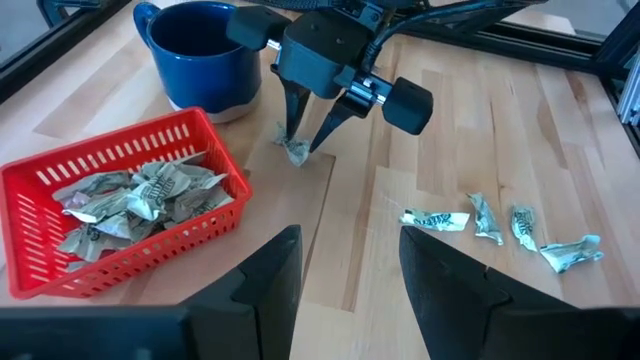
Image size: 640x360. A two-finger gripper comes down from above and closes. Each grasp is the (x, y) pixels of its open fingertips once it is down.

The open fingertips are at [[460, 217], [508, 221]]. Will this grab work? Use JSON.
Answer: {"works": false, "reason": "blocked"}

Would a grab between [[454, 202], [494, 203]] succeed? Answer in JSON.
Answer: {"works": true}

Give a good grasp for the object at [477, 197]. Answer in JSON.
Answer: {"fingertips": [[452, 202], [499, 205]]}

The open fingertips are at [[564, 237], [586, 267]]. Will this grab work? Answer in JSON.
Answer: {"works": true}

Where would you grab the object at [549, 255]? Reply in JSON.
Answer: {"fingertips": [[557, 235], [583, 276]]}

